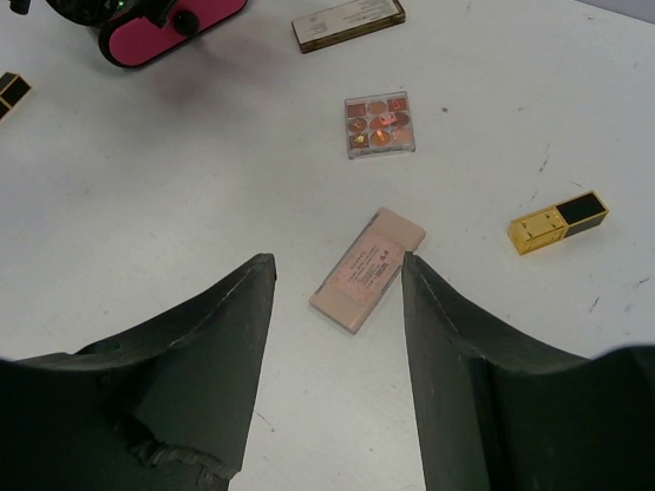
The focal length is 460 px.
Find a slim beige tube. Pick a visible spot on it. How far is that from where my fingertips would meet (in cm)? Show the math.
Where the fingertips would meet: pixel (337, 266), depth ~ 14.9 cm
Slim beige tube: pixel (348, 20), depth ~ 54.0 cm
Forward = object depth - fingertip depth = 54.0 - 14.9 = 39.1 cm
Right of the fingertips ~ -0.3 cm
Down from the fingertips ~ -24.4 cm
Total distance = sqrt(forward**2 + right**2 + down**2) = sqrt(39.1**2 + (-0.3)**2 + (-24.4)**2) = 46.1 cm
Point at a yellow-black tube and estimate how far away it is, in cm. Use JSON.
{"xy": [557, 222], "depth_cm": 36.4}
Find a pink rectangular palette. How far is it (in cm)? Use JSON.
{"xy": [367, 270], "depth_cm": 37.8}
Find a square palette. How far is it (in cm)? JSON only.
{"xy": [380, 124], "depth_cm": 46.0}
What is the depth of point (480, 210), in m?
0.404
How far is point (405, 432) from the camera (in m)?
0.322
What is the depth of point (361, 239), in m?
0.395
